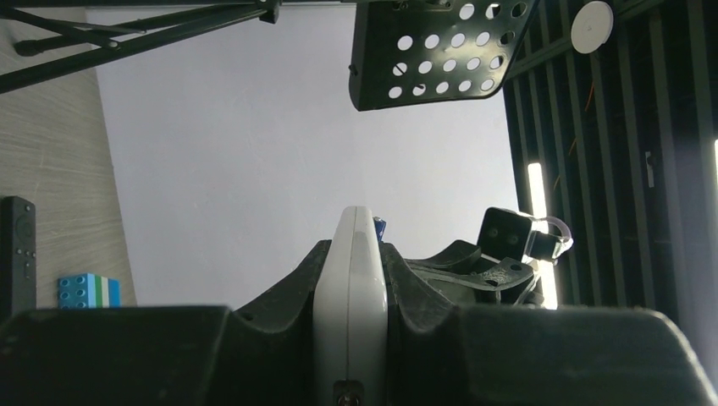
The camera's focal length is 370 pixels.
What's the distance from my viewpoint to the spot at pixel [74, 78]? (Unit: inches) Return JSON.
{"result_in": 23.1}
Depth estimate for the spot at pixel [687, 276], please. (Unit: inches) Return JSON.
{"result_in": 64.5}
The spot at pixel [180, 74] is how far from the camera? (Unit: inches) Return JSON.
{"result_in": 29.1}
Can you estimate how far the spot at pixel [74, 78] is from the spot at pixel [242, 351]? (Unit: inches) Return JSON.
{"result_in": 29.2}
Length of the straight line joining the spot at pixel [180, 74] and the spot at pixel [559, 111]? (Unit: inches) Return JSON.
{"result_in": 85.4}
